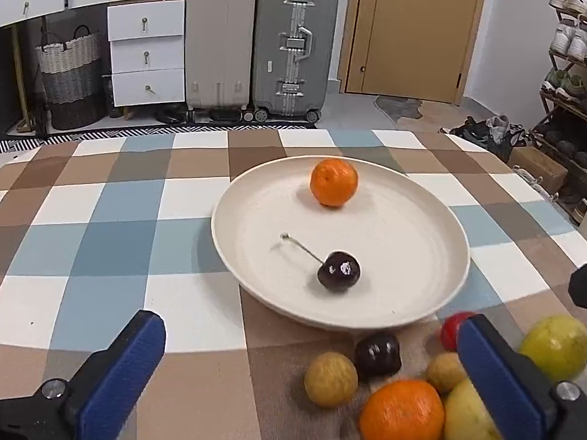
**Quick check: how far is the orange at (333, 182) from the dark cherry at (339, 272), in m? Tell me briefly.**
About 0.094 m.

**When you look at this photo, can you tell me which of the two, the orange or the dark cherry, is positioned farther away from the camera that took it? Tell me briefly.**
Looks like the orange.

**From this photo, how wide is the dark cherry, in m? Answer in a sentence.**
I'd say 0.028 m.

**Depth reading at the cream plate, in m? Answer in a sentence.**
That's 0.260 m.

